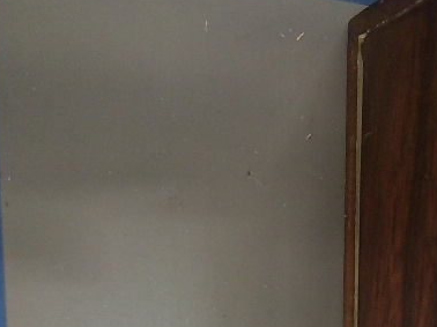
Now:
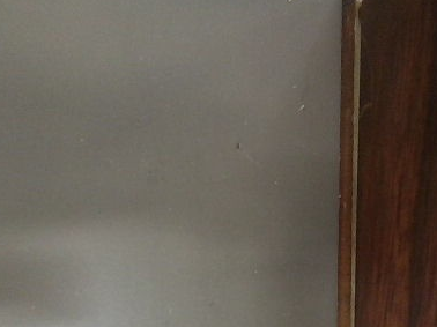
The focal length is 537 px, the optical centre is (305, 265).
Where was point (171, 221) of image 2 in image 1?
[188, 241]
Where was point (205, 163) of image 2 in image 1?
[219, 189]
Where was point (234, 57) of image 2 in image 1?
[245, 93]
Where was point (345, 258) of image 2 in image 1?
[349, 273]
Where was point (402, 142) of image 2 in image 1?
[396, 170]
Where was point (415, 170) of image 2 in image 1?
[407, 196]
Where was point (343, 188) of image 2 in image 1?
[348, 209]
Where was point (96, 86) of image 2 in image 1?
[122, 124]
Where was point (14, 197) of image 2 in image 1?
[52, 222]
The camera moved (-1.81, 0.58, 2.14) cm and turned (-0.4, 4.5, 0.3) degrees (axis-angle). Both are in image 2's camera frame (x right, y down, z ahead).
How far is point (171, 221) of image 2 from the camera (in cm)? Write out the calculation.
In image 1: (188, 241)
Lens distortion: small
Corrected for the turn = (188, 241) rotated by (0.4, -4.5, -0.3) degrees = (143, 237)
Parallax in x = 143 - 171 = -28 px
Pixels from centre = 143 - 305 = -162 px
Depth = (focal length · move right - pixels from centre · move ahead) / parallax = (537 · (-1.81) - (-162) · 2.14) / (-28) = (-971.97 - (-346.68)) / (-28) = -625.29 / (-28) = 22.3 cm
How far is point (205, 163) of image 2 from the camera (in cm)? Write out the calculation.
In image 1: (219, 189)
Lens distortion: small
Corrected for the turn = (219, 189) rotated by (0.4, -4.5, -0.3) degrees = (175, 184)
Parallax in x = 175 - 205 = -30 px
Pixels from centre = 175 - 305 = -130 px
Depth = (focal length · move right - pixels from centre · move ahead) / parallax = (537 · (-1.81) - (-130) · 2.14) / (-30) = (-971.97 - (-278.2)) / (-30) = -693.77 / (-30) = 23.1 cm
